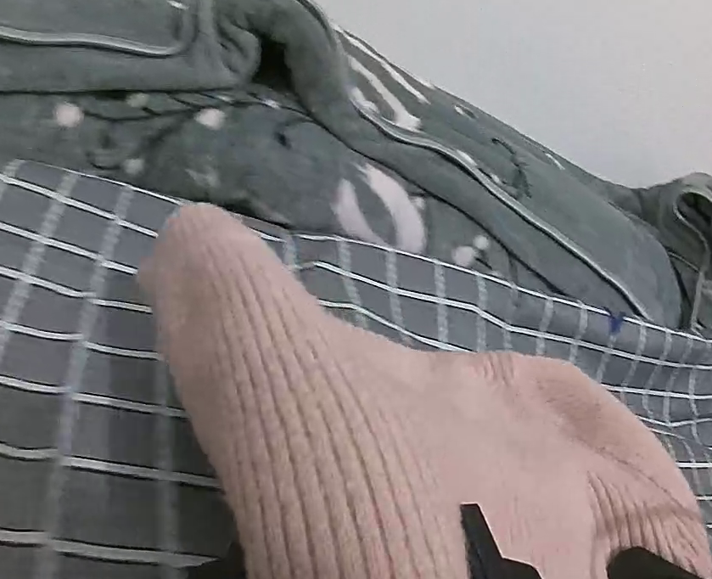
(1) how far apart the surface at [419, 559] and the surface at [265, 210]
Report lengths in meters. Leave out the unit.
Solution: 0.350
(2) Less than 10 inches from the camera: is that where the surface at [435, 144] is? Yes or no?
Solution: no
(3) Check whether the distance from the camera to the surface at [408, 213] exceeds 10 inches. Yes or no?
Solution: yes
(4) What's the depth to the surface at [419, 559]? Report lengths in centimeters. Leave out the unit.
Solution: 8.4
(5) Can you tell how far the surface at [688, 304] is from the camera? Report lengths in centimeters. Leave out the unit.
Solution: 58.7
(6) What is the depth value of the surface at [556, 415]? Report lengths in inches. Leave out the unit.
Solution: 8.3
